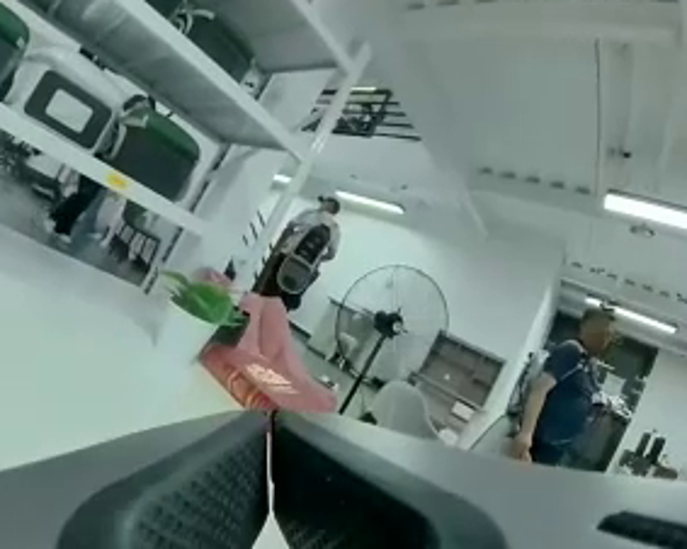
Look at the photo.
Pixel <328, 185> vs pixel <498, 428>, which is nearer the lens?
Answer:
pixel <498, 428>
Give the range difference of pixel <214, 251> relative to the small green tuft at <202, 304>.
Answer:
1.07 m
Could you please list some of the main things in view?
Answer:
Gripper, shelves, fan, pink cloth, green leaves, people, ceiling lights
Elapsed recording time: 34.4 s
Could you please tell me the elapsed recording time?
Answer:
The elapsed recording time is 34.4 s.
Estimate how far from the lens pixel <511, 338> is.
Answer:
4.44 m
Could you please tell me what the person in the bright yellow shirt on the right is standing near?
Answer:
The shirt is dark blue, not yellow; they're near a doorway.
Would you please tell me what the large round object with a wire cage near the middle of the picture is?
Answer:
It is a large standing fan.
depth of pixel <569, 86>
Answer:
2.23 m
